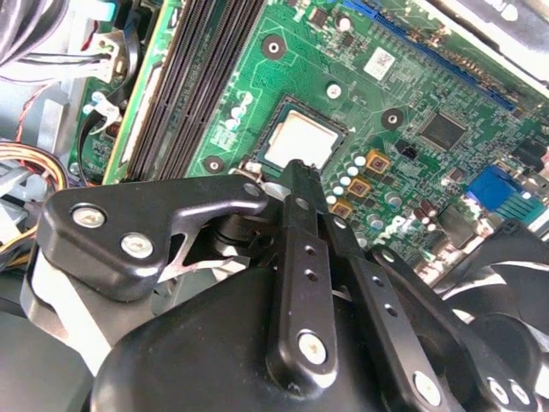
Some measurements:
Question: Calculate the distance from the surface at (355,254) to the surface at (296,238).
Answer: Just about 2.9 centimetres.

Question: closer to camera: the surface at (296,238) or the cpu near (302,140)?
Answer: Going with the surface at (296,238).

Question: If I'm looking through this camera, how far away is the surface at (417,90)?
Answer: Around 18.1 centimetres.

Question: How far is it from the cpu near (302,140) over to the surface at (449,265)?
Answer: Roughly 13.5 centimetres.

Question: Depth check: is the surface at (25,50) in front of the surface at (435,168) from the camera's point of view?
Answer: yes

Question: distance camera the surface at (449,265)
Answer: Approximately 22.9 centimetres.

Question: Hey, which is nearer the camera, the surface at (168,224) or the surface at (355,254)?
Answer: Looks like the surface at (168,224).

